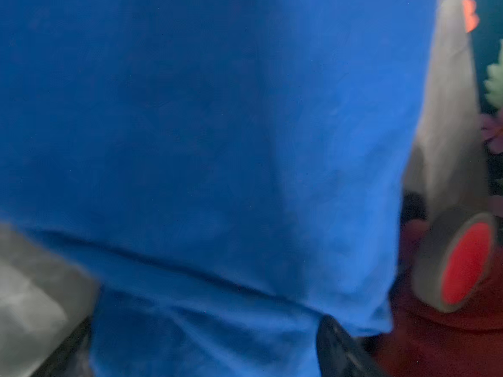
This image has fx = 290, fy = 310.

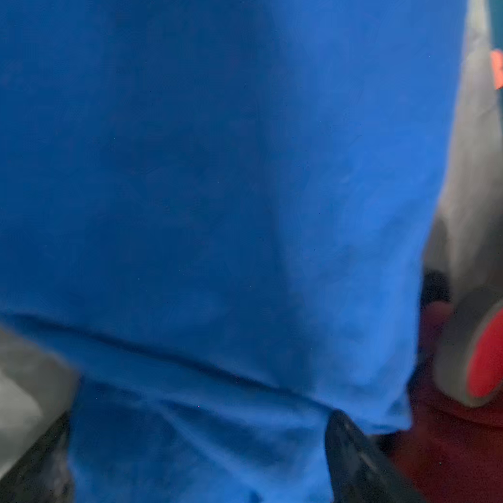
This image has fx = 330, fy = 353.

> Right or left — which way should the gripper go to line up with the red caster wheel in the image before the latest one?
right
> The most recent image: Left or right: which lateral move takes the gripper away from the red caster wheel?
left
